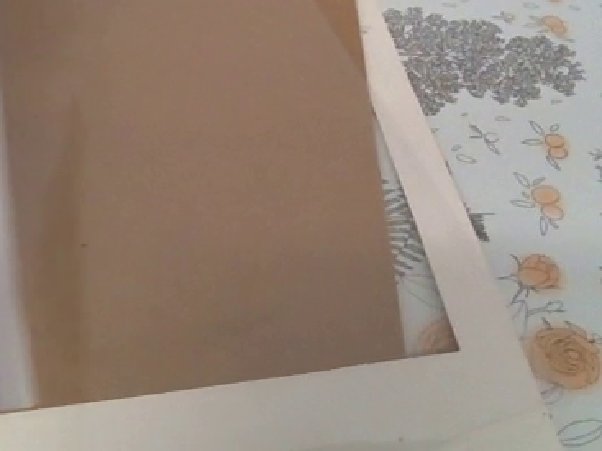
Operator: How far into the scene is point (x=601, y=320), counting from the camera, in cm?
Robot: 31.0 centimetres
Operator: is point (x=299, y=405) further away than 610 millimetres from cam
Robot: nope
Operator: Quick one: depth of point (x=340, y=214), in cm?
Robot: 33.5 centimetres
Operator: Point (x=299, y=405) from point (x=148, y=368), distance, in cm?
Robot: 6.3 centimetres
